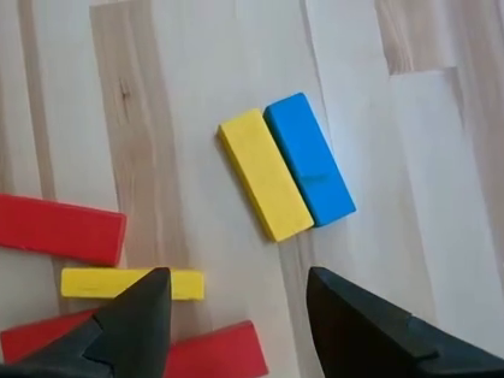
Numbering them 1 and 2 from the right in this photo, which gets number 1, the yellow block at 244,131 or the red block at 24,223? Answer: The yellow block
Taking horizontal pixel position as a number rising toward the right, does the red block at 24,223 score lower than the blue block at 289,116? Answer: Yes
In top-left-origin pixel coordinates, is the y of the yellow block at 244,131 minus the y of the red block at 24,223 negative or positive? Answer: Negative
